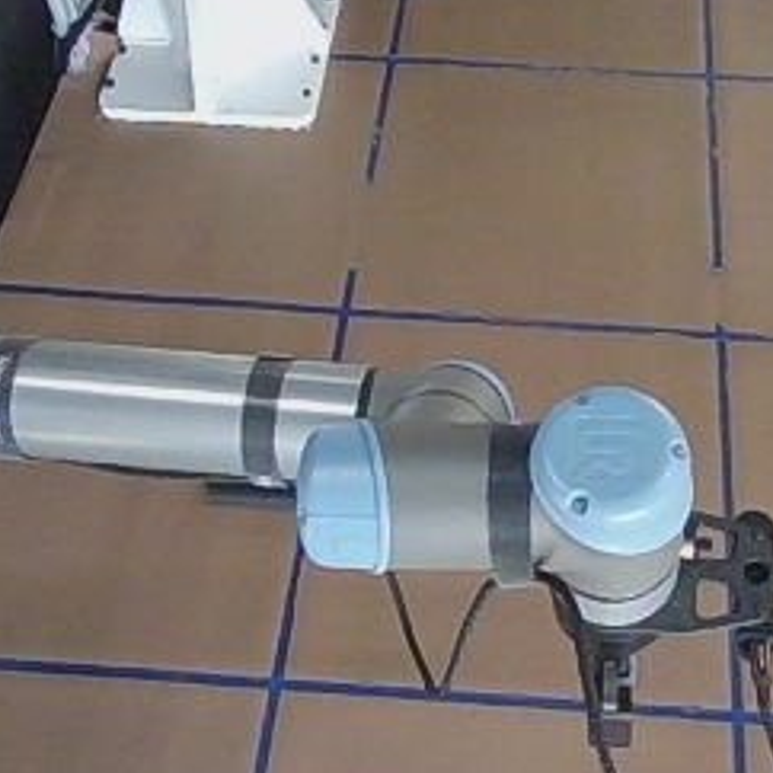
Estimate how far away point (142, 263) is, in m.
1.293
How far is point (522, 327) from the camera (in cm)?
124.0
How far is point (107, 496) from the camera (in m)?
1.125
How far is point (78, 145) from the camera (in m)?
1.395
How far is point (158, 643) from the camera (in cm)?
104.4
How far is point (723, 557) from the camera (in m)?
0.675
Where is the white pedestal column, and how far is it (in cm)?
(215, 27), 138.1 cm
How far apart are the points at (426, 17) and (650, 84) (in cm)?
30.6
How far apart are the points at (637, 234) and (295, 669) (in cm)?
59.9
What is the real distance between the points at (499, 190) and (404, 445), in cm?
81.3
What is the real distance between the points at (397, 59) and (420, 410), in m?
0.950
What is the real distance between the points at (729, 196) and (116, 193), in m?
0.702
